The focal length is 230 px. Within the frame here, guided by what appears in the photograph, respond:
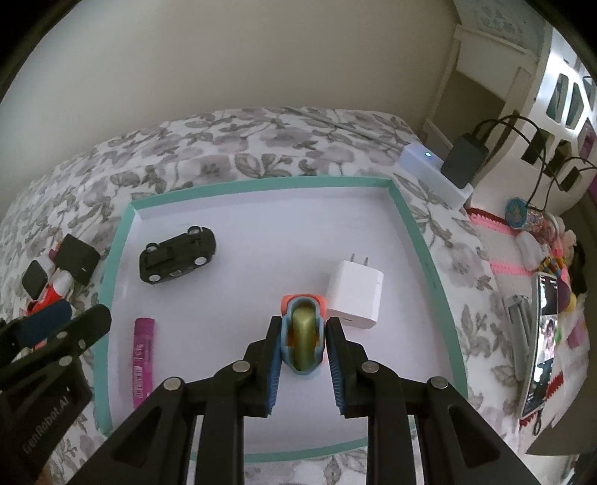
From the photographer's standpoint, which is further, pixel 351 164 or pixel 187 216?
pixel 351 164

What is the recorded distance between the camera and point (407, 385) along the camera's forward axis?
0.068m

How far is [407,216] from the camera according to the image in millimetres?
208

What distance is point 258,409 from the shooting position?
6.3 centimetres

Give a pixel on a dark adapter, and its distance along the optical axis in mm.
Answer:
(465, 157), 205 mm

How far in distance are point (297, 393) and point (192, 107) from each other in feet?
1.690

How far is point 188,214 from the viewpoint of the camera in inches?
8.56

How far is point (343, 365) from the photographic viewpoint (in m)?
0.078

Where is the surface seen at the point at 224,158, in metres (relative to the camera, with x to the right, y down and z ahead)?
(-0.097, -0.131, 0.255)

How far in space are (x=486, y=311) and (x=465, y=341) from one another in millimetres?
51

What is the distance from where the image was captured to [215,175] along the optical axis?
25.1 cm

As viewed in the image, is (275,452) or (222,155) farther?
(222,155)

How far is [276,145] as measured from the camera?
0.288 m

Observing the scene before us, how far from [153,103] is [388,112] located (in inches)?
20.32

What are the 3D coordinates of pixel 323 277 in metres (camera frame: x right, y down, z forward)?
(0.018, 0.012, 0.194)

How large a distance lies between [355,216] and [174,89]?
1.451 ft

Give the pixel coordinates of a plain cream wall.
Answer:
(231,56)

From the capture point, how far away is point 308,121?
0.331 m

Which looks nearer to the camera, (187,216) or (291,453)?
(291,453)
